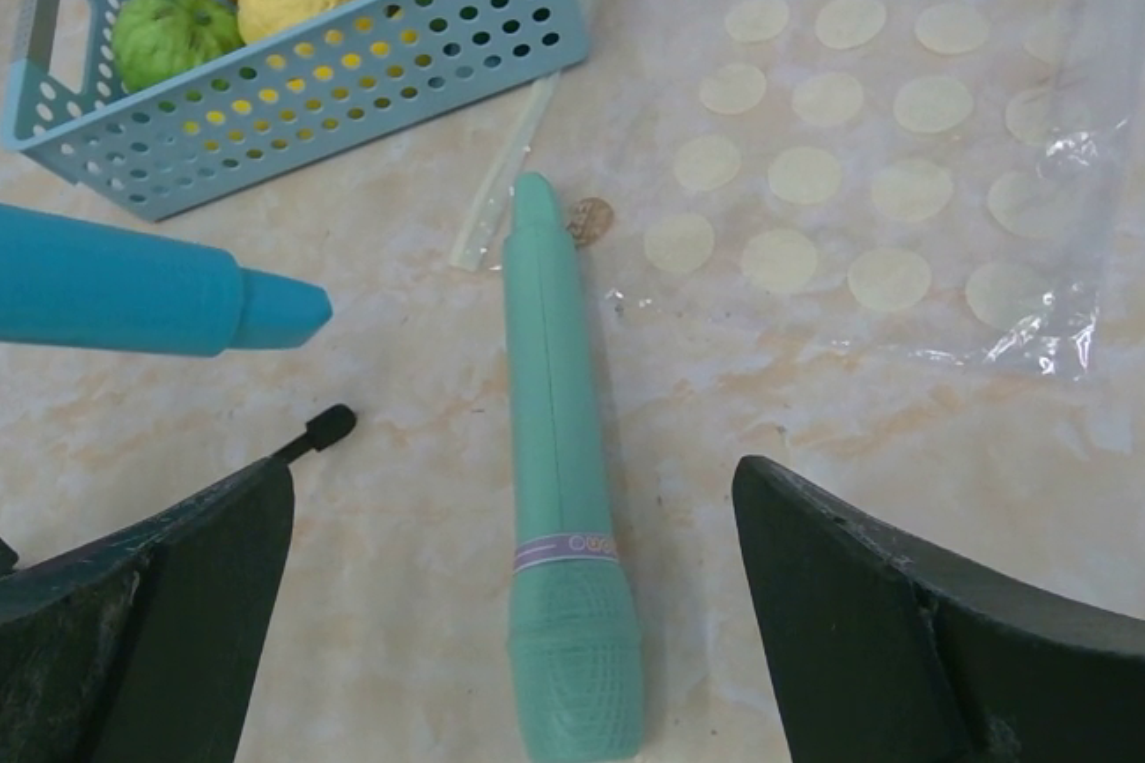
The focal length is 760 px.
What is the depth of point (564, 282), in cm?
30.8
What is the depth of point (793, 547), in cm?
11.9
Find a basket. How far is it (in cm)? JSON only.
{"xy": [457, 34], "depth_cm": 35.0}
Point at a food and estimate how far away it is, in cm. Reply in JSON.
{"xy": [177, 34], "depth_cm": 39.2}
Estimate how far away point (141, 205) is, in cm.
41.6
